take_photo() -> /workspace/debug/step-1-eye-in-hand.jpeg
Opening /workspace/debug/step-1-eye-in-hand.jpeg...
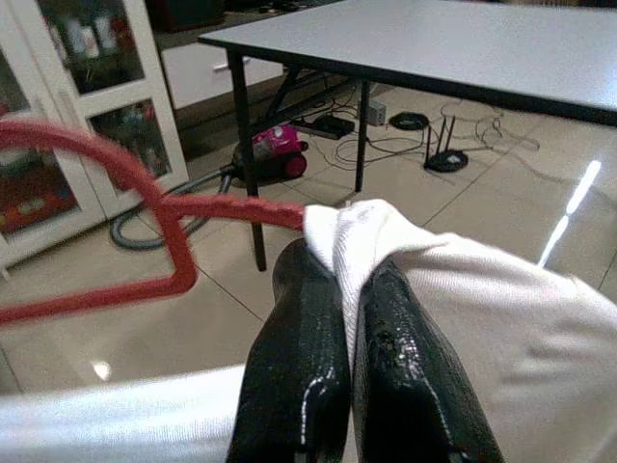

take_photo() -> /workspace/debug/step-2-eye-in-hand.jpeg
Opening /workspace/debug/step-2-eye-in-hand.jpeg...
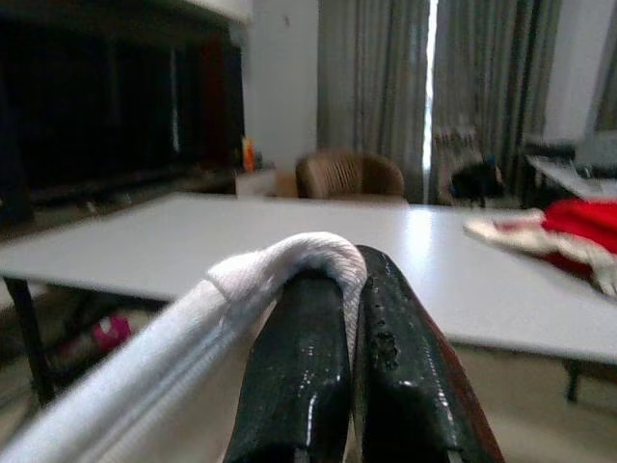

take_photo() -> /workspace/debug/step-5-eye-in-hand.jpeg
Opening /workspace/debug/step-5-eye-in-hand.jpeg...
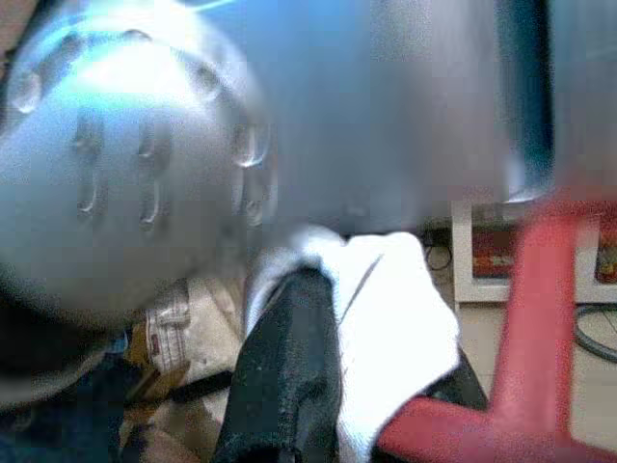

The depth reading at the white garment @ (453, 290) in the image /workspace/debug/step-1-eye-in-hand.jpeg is 11.1 centimeters.
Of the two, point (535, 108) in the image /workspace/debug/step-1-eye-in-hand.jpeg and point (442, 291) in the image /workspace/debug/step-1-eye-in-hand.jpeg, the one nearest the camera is point (442, 291) in the image /workspace/debug/step-1-eye-in-hand.jpeg.
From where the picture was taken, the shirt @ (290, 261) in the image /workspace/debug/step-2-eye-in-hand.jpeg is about 7.8 centimeters away.
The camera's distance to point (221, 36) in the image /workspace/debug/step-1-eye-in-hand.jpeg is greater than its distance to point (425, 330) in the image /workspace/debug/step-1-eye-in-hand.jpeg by 80.2 centimeters.
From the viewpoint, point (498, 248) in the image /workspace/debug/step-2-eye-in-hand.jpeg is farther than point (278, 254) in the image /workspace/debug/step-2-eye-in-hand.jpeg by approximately 73.9 centimeters.
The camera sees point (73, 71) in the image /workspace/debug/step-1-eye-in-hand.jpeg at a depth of 121.8 centimeters.
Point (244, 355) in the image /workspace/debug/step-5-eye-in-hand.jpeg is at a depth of 7.2 centimeters.
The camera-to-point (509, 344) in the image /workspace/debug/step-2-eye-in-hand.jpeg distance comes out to 49.6 centimeters.
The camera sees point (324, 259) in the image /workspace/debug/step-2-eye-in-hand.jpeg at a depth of 7.6 centimeters.
